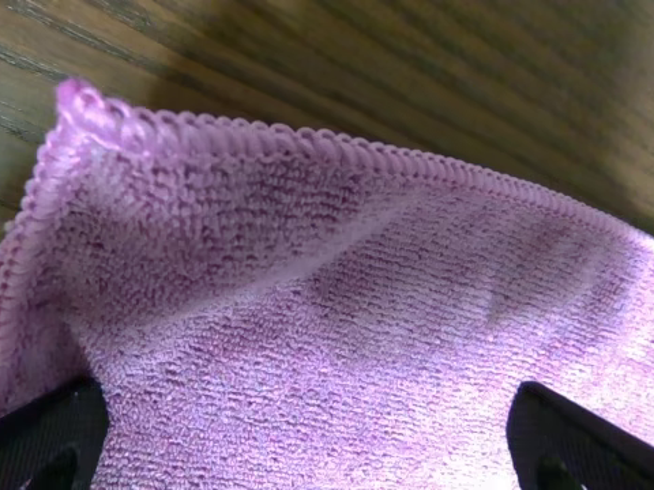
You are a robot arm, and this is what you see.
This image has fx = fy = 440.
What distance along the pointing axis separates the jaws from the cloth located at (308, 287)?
1.5 cm
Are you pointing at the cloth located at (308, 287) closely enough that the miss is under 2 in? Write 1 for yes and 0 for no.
1
